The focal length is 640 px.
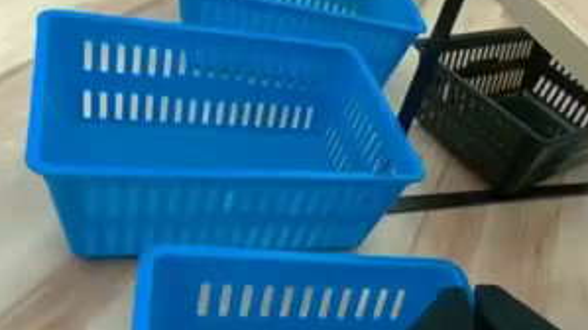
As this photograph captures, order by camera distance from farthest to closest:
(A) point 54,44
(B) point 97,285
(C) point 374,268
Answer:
(A) point 54,44
(B) point 97,285
(C) point 374,268

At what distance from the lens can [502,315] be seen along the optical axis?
3.41 inches

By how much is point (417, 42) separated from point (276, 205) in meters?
0.187

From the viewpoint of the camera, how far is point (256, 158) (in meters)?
0.348

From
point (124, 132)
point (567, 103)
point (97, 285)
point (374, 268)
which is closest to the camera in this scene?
point (374, 268)

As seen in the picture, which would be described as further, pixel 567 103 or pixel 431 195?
pixel 567 103

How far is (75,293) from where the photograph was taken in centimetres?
26.2

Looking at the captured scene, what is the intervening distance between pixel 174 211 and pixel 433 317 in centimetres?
18.3

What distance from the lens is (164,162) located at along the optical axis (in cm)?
33.0

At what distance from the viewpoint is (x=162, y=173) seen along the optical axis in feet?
0.798

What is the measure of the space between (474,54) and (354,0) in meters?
0.106

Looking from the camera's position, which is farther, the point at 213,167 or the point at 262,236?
the point at 213,167

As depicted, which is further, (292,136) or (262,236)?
(292,136)

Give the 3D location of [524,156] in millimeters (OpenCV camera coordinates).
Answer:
(133, -6, 352)

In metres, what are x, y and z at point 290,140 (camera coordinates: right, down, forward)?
(-0.001, -0.013, 0.363)

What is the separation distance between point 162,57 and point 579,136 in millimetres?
235

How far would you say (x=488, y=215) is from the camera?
357mm

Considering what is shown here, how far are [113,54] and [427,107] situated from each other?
0.186 m

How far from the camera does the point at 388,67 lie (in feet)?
1.345

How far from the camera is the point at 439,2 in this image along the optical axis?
602 mm

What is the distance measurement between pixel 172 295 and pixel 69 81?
15.1 centimetres

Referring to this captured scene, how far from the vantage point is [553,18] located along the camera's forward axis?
0.215 m

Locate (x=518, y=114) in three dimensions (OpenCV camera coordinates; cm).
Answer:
(16.6, -3.8, 45.4)
